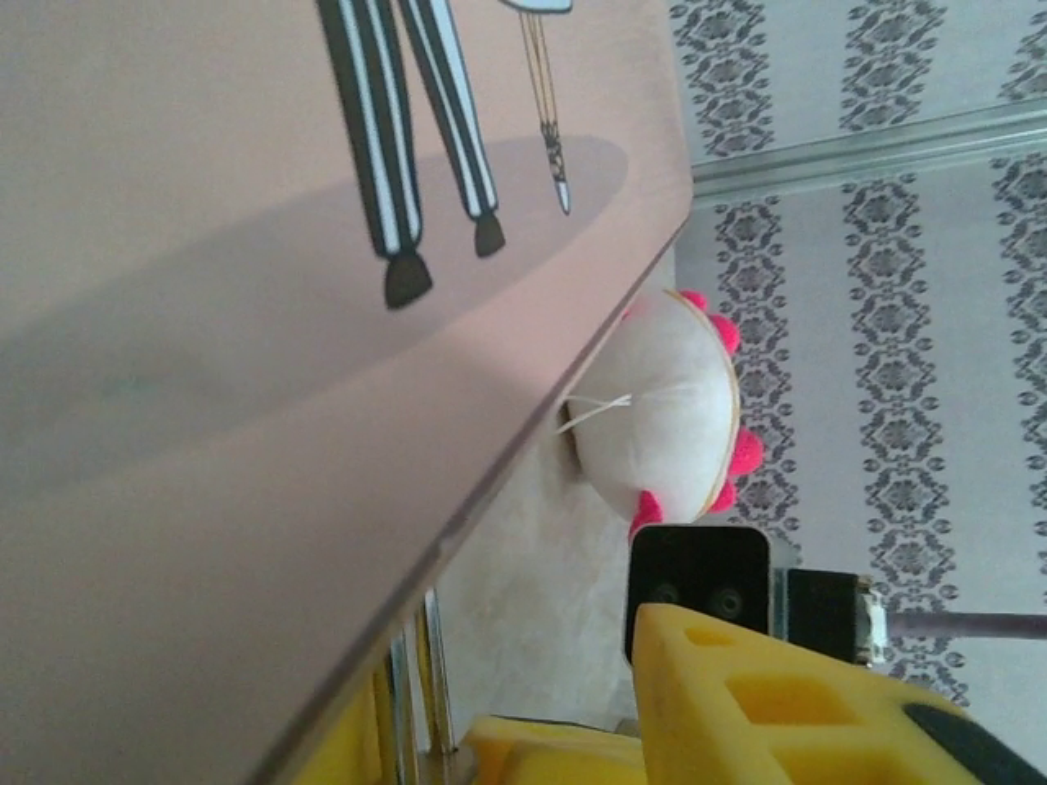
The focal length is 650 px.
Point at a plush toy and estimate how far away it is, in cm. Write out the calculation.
Position in the image: (663, 442)
Endpoints: (573, 434), (737, 387)
Apparent size = √((737 − 573)² + (434 − 387)²) = 171 px
Actual size ≈ 7.9 cm
Distance = focal length × actual size ÷ apparent size = 650 × 7.9 ÷ 171 = 30.0 cm
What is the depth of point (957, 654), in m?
0.58
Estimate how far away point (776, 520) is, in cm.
66.2
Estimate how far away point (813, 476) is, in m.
0.66
